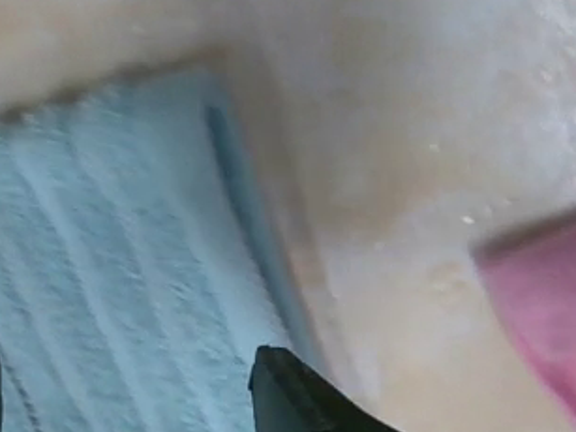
Give me the range from the camera to the spot at (229,134). Answer in cm. Just the number.
16.9
How far off is the spot at (229,134) from the spot at (571,158) (cm)? Just the number.
6.5
What's the depth of the spot at (558,57) in this frame (cm)? Just the number.
15.8
How far off is the spot at (494,216) from whoever took this picture (cm)? Just the number.
17.0
Could you estimate how far the spot at (520,141) is from the camera (cm)? Just the number.
16.4
